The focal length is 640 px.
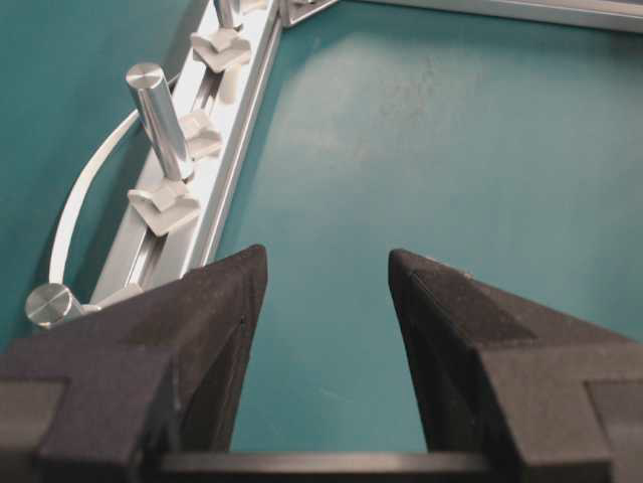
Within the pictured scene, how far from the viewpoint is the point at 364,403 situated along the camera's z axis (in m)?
0.226

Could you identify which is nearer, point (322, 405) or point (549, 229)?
point (322, 405)

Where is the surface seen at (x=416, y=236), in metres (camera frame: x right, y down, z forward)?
(0.043, 0.000, 0.259)

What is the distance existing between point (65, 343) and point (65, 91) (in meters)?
0.250

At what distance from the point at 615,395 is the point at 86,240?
9.03 inches

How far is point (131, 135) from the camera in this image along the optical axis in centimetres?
28.7

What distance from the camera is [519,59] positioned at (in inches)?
12.02

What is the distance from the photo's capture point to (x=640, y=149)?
27.9 centimetres

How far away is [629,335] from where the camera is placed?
0.237 metres

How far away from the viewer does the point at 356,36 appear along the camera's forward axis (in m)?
0.315

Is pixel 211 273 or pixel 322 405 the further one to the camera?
pixel 322 405

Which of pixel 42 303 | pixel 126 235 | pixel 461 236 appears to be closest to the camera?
pixel 42 303

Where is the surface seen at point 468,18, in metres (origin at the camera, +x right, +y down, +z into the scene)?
(0.079, -0.110, 0.320)

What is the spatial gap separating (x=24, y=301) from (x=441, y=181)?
176 millimetres

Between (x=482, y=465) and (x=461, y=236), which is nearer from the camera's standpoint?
(x=482, y=465)

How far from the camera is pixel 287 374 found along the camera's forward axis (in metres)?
0.232

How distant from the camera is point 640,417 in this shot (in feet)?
0.217

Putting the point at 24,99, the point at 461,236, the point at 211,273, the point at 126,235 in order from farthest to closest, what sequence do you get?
1. the point at 24,99
2. the point at 461,236
3. the point at 126,235
4. the point at 211,273

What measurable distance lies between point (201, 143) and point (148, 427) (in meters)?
0.185

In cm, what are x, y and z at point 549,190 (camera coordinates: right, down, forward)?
(10.1, -2.0, 26.9)

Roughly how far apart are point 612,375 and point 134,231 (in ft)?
0.599

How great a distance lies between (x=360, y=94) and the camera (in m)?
0.297

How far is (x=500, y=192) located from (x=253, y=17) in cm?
13.1
